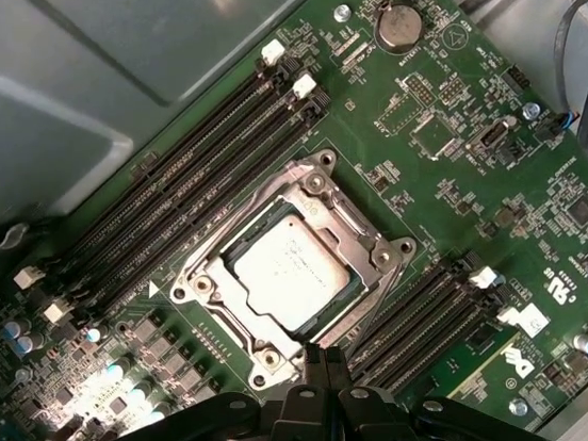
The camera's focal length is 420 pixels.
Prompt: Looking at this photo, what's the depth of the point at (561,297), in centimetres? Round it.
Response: about 20 cm

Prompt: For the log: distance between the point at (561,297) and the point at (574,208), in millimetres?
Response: about 44 mm

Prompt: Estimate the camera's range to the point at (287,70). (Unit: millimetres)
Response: about 186 mm

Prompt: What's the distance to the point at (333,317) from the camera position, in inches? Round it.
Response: about 8 in

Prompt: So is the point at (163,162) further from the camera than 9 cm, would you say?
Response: yes

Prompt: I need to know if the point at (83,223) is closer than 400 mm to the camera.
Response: yes

